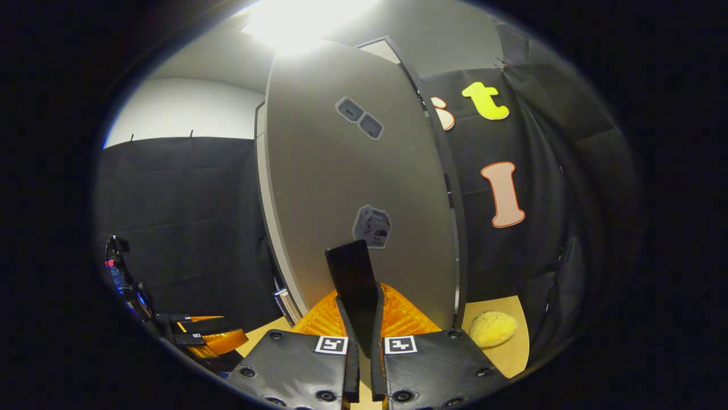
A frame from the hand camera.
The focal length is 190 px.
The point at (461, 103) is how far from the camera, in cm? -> Close to 63 centimetres.
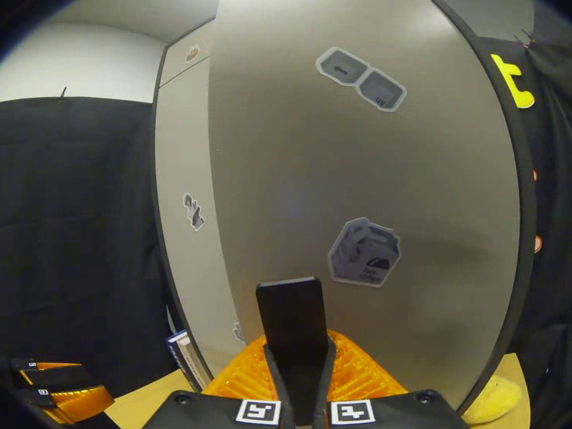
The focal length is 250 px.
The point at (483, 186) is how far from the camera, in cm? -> Close to 11 centimetres.
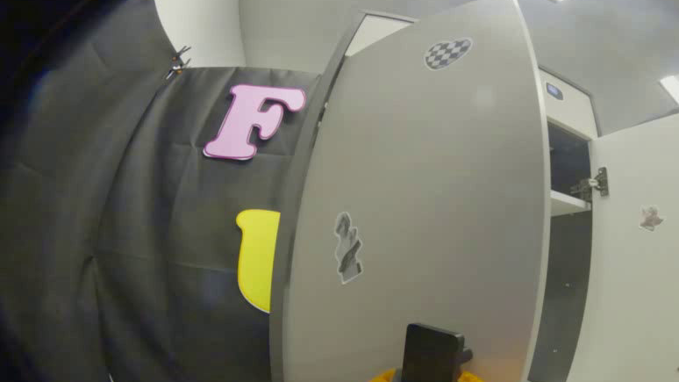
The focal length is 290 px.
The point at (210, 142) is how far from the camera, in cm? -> Close to 64 centimetres.
